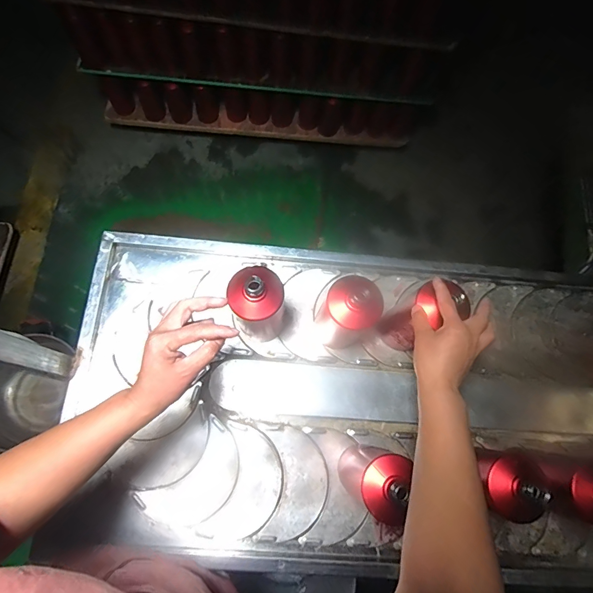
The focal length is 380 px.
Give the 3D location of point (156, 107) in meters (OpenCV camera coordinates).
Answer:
(-0.508, -0.685, 1.393)

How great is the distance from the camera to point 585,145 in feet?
4.136

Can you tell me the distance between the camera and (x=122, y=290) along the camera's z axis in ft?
2.329

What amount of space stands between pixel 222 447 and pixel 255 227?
3.533 ft

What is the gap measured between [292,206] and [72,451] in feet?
4.307

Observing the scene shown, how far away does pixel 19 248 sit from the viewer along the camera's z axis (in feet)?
4.371

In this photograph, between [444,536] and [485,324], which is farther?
[485,324]

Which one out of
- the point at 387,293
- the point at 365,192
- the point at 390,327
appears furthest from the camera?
the point at 365,192

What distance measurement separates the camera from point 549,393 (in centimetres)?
69.8

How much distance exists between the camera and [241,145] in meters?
1.512

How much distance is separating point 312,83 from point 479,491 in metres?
1.260

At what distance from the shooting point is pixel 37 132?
137.1cm

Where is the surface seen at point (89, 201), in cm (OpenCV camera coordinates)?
(-76.4, -35.1, 141.4)

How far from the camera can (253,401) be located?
0.670 m

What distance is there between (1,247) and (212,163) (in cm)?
77.3

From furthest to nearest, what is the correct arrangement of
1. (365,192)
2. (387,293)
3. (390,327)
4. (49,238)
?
(365,192) > (49,238) > (387,293) > (390,327)

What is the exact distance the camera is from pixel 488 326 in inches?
19.97

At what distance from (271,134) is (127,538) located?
1344 mm

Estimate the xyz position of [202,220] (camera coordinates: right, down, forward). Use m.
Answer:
(-0.376, -0.302, 1.540)

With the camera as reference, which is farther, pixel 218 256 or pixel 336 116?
pixel 336 116

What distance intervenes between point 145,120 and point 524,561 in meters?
1.650

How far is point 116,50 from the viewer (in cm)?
117.7

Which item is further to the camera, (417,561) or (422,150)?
(422,150)
